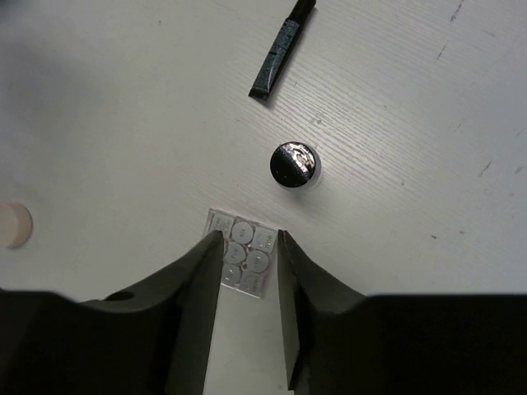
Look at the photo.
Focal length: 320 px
Operator question: is the black tube to the gripper's left in this view?
(A) Yes
(B) No
=> (B)
How far are the tips of the gripper jaws from the small black-capped bottle near 295,160?
(A) 5 cm
(B) 3 cm
(C) 7 cm
=> (C)
The black tube — how far ahead of the fingertips along the approach axis?
(A) 21 cm
(B) 42 cm
(C) 10 cm
(D) 5 cm
=> (A)
